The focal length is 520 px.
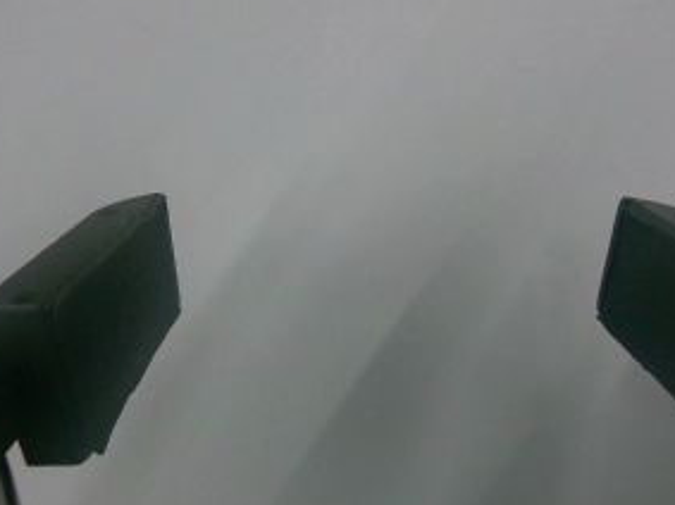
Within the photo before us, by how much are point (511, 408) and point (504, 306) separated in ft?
0.083

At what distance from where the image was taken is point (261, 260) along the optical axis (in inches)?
6.24

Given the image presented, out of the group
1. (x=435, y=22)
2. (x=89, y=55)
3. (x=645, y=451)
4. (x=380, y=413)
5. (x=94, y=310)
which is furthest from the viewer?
(x=89, y=55)

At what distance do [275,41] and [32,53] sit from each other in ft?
0.408

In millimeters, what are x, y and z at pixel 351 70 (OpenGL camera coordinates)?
(5, 62, -174)

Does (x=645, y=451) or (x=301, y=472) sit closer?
(x=645, y=451)

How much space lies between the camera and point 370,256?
0.484 feet

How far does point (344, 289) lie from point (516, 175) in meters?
0.058

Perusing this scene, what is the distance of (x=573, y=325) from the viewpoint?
4.89 inches

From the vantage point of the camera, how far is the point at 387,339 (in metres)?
0.137

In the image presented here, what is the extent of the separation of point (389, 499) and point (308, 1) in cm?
16.9

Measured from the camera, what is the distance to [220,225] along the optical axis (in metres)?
0.168

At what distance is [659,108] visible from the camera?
0.136 m

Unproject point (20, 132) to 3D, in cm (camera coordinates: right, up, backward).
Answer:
(-13.2, 5.0, -21.8)

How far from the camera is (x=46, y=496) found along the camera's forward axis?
153mm

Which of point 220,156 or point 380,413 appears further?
point 220,156

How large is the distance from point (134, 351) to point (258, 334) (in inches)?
2.62

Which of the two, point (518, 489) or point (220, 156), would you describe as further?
point (220, 156)

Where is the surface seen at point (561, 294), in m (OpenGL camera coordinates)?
(0.056, -0.010, -0.128)

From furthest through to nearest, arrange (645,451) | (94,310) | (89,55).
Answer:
(89,55), (645,451), (94,310)

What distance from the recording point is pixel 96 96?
0.211 metres

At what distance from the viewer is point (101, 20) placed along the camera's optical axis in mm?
229

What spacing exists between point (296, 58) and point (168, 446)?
13.3cm
